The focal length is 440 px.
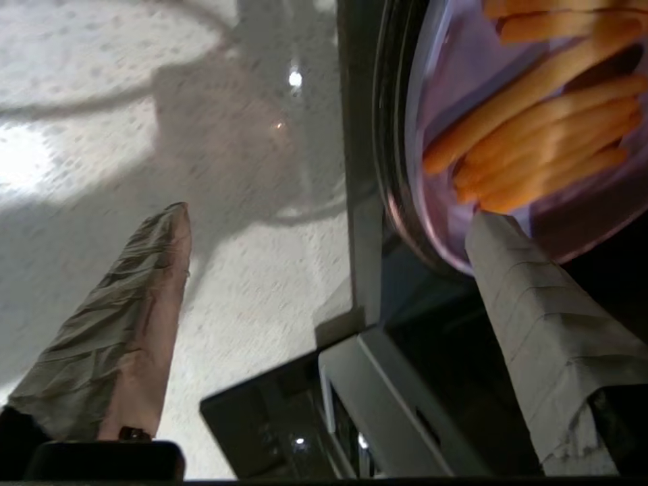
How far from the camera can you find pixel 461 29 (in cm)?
15.0

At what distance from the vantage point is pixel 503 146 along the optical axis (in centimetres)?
18.9

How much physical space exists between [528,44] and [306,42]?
9.2 centimetres

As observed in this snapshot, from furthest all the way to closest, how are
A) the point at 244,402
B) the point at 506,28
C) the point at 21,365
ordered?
the point at 244,402 > the point at 21,365 > the point at 506,28

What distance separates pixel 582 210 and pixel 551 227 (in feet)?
0.052

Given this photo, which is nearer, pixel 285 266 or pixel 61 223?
pixel 61 223

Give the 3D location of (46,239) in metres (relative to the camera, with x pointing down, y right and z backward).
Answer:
(-0.002, -0.131, -0.197)

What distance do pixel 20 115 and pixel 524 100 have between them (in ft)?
0.651

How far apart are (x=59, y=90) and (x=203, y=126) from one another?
0.060 meters

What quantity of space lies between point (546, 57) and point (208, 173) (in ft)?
0.499

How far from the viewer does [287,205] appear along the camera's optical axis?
25.1cm

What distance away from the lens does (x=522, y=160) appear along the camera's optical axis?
0.649 ft

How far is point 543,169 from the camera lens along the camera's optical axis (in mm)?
207

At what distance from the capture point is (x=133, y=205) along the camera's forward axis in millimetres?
207

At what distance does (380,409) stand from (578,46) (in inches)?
7.91

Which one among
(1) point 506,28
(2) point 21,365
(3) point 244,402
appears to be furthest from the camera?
(3) point 244,402

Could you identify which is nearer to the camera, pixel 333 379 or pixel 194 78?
pixel 194 78

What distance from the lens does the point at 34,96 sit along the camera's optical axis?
16.2 cm

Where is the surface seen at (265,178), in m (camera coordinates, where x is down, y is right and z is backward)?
(-0.035, -0.032, -0.234)

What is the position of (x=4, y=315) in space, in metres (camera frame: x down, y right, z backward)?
(0.037, -0.161, -0.208)

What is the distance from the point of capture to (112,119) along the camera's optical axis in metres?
0.181

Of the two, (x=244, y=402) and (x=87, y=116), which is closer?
(x=87, y=116)

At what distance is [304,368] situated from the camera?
0.346 meters
